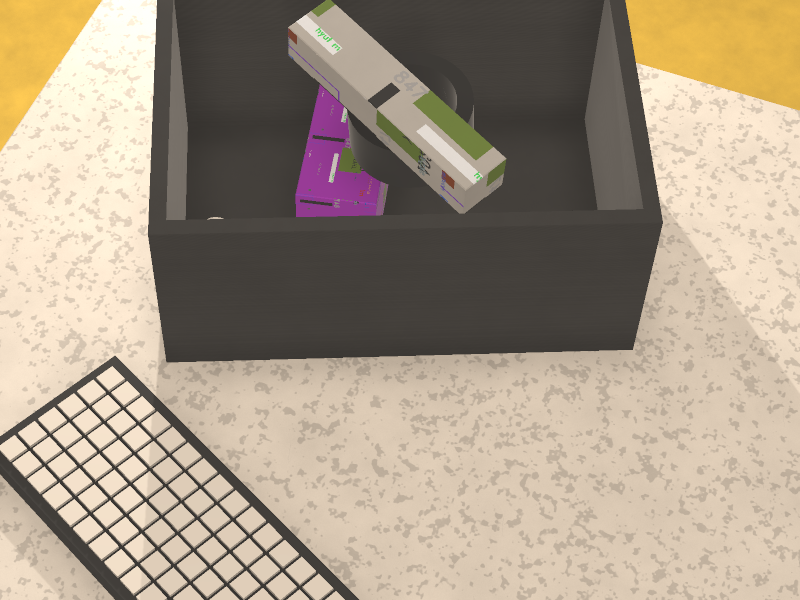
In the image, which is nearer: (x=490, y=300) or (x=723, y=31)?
(x=490, y=300)

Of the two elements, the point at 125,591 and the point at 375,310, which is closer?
the point at 125,591

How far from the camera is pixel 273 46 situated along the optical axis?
151.5 cm

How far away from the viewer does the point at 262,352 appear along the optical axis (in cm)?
144.9

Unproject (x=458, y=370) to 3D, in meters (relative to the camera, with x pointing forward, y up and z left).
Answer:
(1.456, -0.057, -0.047)

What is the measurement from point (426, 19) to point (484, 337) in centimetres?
27.3

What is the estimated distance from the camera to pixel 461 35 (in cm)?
151.6

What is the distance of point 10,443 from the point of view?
1387 mm

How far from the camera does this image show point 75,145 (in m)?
1.58

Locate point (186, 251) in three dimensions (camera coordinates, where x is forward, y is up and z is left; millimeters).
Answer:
(1334, 36, 158)

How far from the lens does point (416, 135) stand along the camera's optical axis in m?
1.38

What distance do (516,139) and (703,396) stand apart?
300 millimetres

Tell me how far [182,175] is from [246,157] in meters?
0.08

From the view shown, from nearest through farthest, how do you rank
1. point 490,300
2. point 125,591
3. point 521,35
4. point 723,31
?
1. point 125,591
2. point 490,300
3. point 521,35
4. point 723,31

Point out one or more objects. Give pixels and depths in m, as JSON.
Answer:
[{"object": "box", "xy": [396, 107], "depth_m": 1.396}]

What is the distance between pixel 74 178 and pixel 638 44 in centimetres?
147.0

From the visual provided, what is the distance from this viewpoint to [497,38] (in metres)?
1.52

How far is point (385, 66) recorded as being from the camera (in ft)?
4.64
